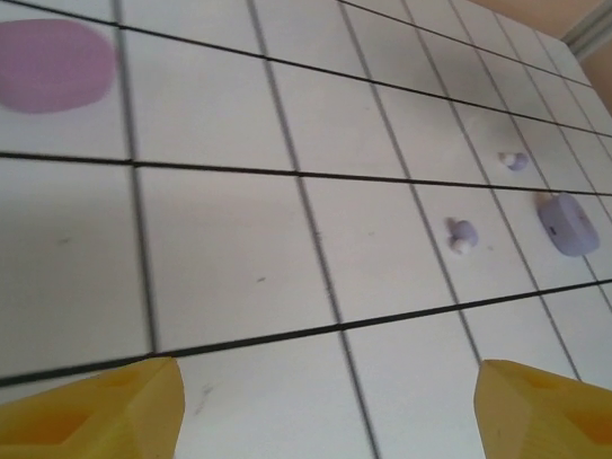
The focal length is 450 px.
The spot at pixel (424, 244) appears at a camera distance of 31.3 centimetres.
The spot at pixel (363, 155) appears at a camera distance of 32.6 centimetres.
The spot at pixel (495, 424) has a depth from the camera of 8.2 centimetres.
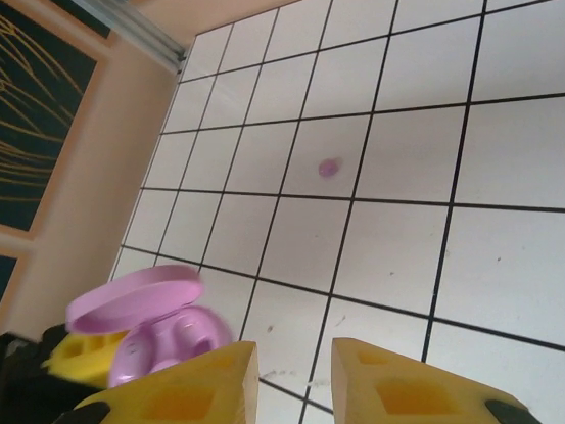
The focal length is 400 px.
The spot at pixel (22, 316) appears at a camera distance of 61.9 centimetres.
The spot at pixel (148, 388) appears at a camera distance of 6.9 centimetres.
The spot at pixel (155, 220) has a depth from the camera of 62.1 centimetres.
